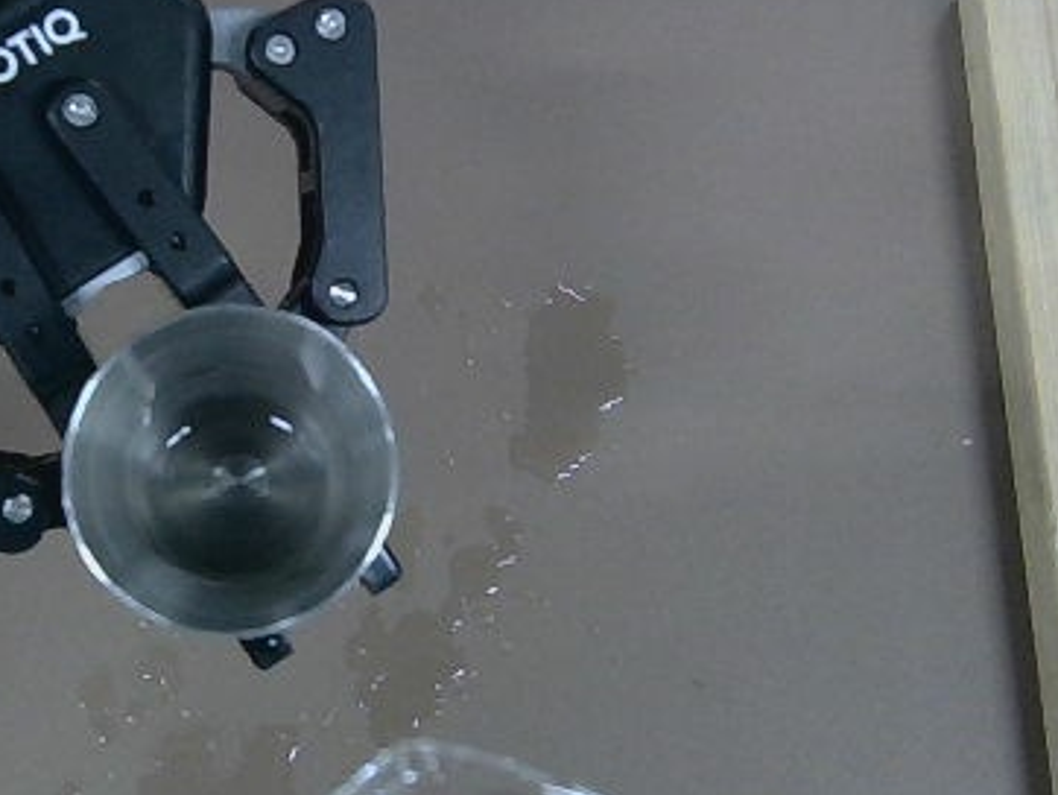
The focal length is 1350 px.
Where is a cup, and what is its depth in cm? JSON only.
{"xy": [229, 451], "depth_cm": 22.3}
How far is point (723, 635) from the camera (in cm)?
39.6
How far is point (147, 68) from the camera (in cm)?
23.5
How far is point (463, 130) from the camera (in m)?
0.436
